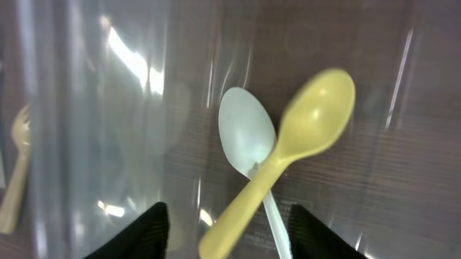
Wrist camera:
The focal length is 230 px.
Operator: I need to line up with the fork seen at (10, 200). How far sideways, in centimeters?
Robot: 22.1 left
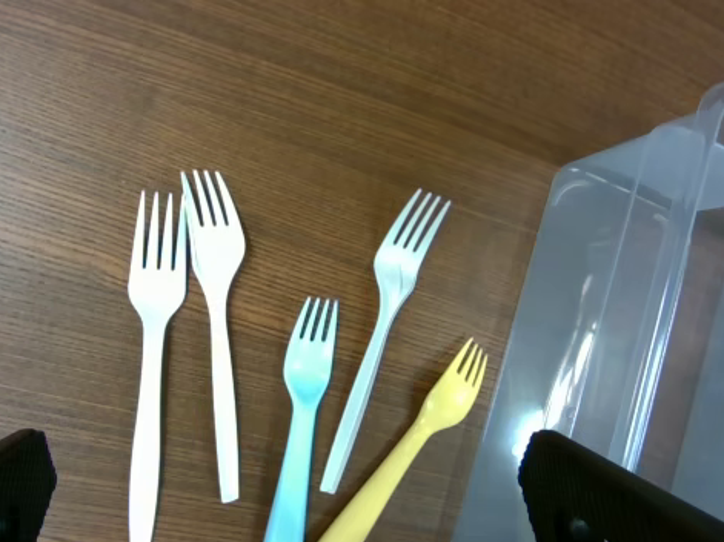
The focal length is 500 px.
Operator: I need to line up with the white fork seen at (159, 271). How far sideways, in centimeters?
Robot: 6.4 left
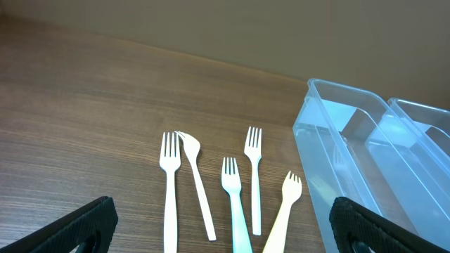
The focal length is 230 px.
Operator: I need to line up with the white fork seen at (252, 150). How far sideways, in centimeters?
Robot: 4.2 right
